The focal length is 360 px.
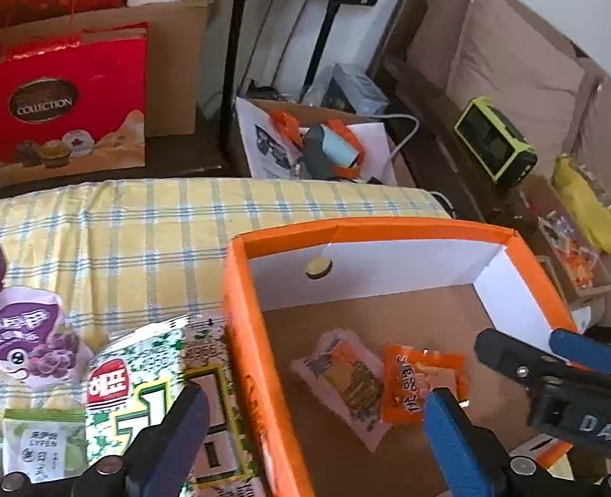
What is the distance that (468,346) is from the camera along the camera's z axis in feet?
0.924

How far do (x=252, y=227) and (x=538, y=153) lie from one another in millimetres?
954

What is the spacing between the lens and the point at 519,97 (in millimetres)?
785

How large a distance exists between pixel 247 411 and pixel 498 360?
139mm

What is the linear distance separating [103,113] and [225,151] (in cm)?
26.0

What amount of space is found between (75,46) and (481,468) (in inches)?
22.76

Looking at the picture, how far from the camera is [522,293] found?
27.7 cm

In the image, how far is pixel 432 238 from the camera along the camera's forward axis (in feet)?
0.873

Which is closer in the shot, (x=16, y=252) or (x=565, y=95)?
(x=16, y=252)

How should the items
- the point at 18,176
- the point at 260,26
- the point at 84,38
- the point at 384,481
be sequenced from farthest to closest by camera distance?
the point at 260,26 > the point at 18,176 > the point at 84,38 > the point at 384,481

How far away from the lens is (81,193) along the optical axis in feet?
0.910

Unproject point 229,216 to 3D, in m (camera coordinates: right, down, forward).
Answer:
(-0.065, -0.028, 0.307)

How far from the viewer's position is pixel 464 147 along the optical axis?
0.592 meters

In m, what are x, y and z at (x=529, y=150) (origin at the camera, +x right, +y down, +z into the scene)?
(0.354, -0.168, 0.490)

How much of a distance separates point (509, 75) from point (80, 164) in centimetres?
97.0

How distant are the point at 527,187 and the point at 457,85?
1.091 ft

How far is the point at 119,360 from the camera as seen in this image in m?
0.180

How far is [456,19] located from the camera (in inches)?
29.47

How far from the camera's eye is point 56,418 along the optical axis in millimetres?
162

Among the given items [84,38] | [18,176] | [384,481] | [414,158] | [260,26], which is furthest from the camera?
[260,26]

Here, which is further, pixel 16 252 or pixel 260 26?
pixel 260 26

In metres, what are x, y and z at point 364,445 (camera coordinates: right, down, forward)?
(0.037, 0.124, 0.204)

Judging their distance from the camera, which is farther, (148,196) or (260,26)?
(260,26)
